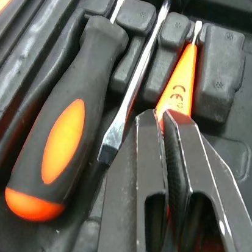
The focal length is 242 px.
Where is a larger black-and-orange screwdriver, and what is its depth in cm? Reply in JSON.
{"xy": [67, 138], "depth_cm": 8.7}
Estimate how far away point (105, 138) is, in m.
0.094
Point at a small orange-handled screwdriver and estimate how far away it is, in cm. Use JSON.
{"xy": [180, 82], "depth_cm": 10.9}
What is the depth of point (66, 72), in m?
0.105
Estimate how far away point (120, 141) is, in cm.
9.5
